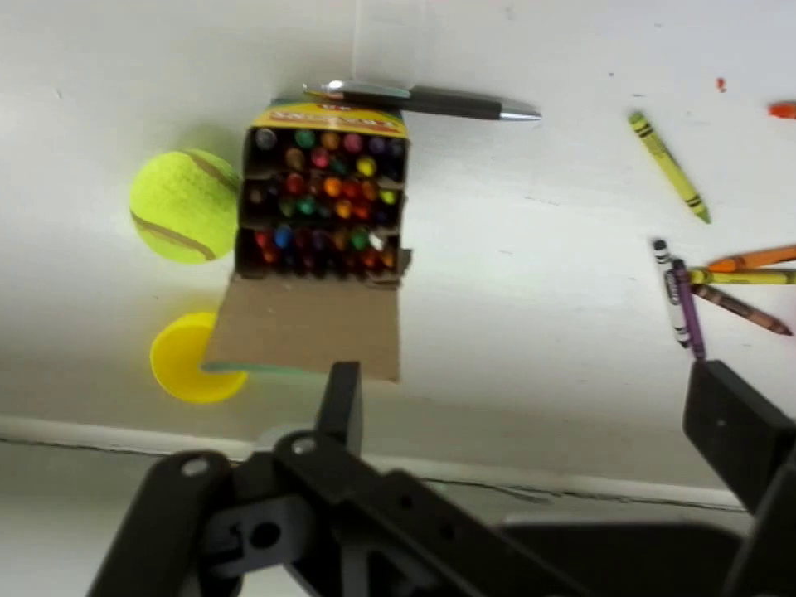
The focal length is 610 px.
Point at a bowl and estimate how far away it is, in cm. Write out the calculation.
Pixel: (181, 369)
Edges: (172, 321), (213, 402)
Size in the image = √((213 - 172)² + (402 - 321)²) = 91 px
True size ≈ 6.0 cm
Distance from the camera = focal length · true size / size in the image = 610 · 6.0 / 91 = 40.2 cm
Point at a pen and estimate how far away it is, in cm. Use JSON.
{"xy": [450, 104], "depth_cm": 34.4}
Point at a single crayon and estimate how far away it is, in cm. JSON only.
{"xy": [670, 170], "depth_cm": 37.0}
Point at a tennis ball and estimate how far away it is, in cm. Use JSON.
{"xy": [185, 206], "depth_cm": 31.0}
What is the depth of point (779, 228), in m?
0.40
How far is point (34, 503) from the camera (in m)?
0.46
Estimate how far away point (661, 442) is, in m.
0.47
